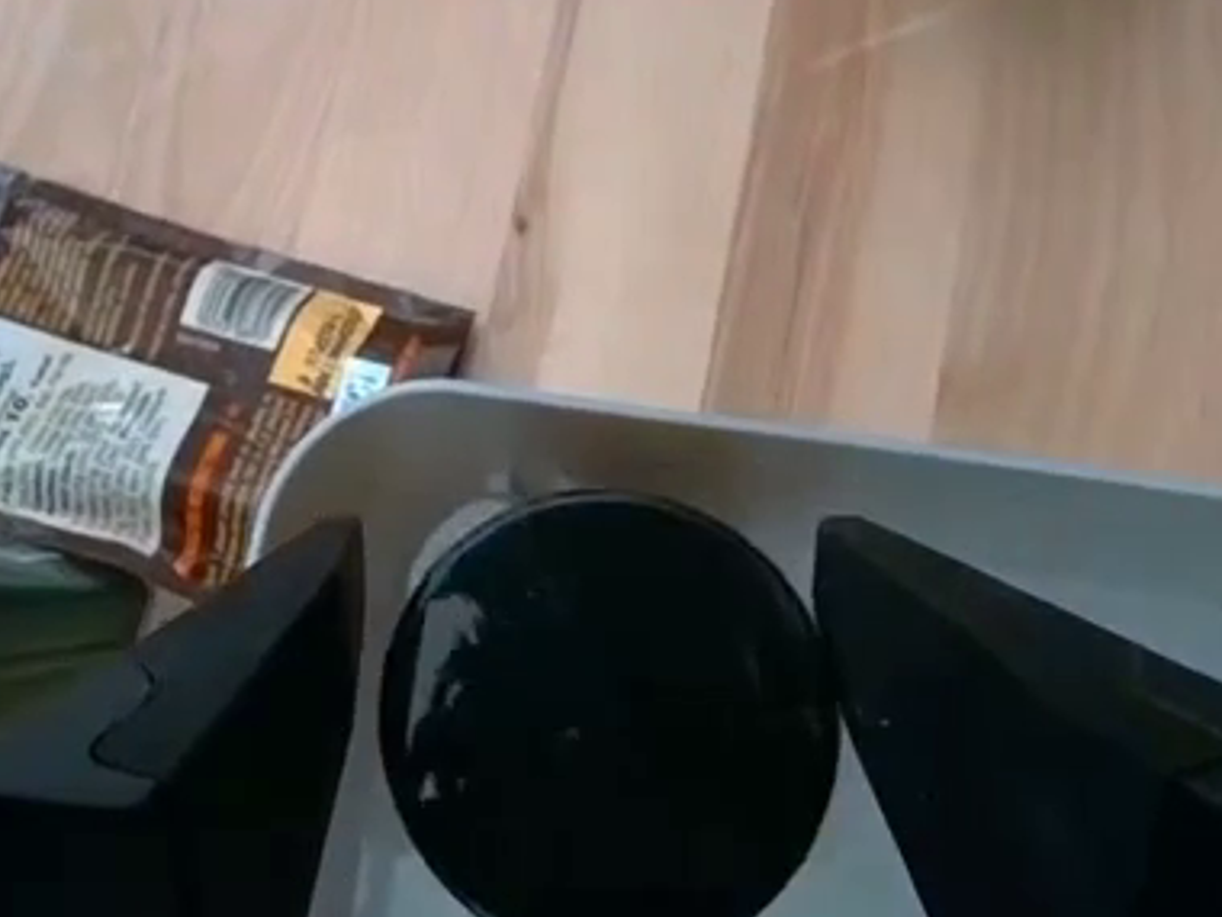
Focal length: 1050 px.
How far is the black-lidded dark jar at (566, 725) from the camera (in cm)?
10.0
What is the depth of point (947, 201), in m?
0.22
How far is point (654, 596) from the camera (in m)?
0.10
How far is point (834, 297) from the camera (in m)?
0.22
